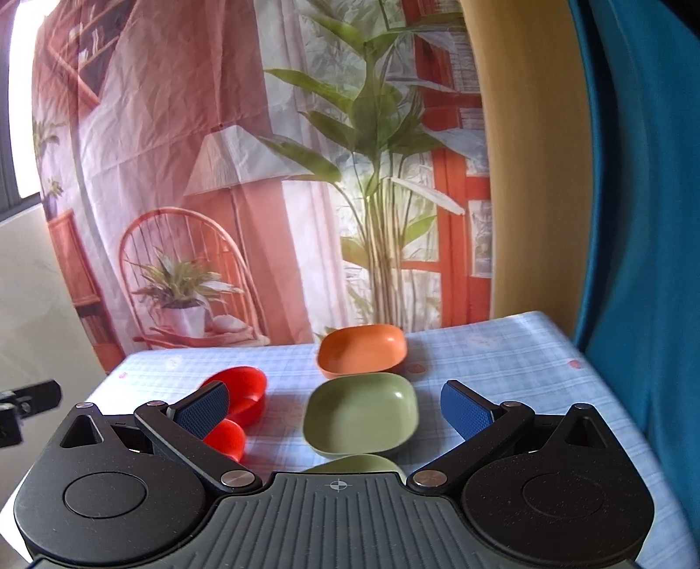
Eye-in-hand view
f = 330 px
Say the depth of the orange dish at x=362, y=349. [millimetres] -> 591
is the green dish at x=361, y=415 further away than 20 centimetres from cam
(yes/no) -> yes
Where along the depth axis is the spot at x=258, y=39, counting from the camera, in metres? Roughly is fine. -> 0.46
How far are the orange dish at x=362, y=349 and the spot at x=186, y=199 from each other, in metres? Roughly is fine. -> 0.49
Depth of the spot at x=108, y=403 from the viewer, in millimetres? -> 527
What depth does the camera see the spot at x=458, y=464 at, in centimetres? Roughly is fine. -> 6
